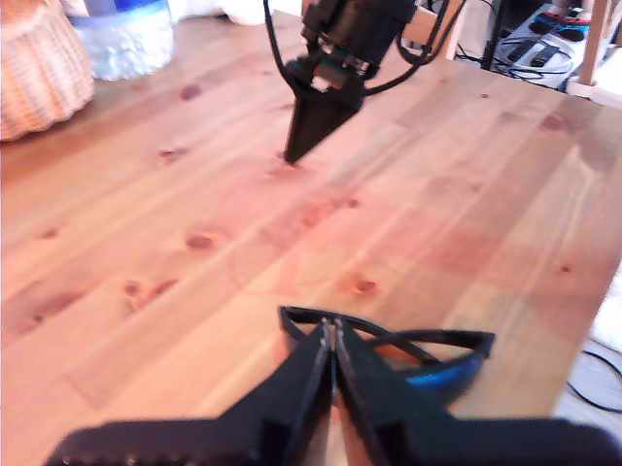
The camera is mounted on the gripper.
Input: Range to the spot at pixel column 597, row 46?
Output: 110.9 cm
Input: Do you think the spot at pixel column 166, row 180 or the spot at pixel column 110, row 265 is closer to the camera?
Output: The spot at pixel column 110, row 265
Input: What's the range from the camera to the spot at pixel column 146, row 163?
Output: 47.7 cm
